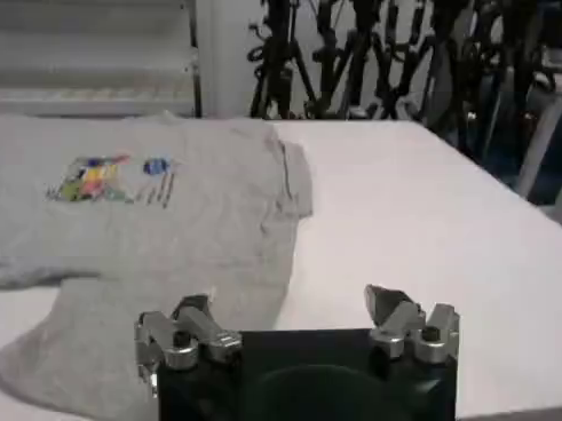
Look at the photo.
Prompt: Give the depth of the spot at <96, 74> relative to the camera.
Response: Approx. 1.279m.

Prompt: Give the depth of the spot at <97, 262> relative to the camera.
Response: Approx. 0.351m.

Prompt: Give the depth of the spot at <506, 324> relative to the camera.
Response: Approx. 0.305m.

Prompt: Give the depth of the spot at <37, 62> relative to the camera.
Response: Approx. 1.292m.

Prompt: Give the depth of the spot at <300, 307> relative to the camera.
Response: Approx. 0.315m.

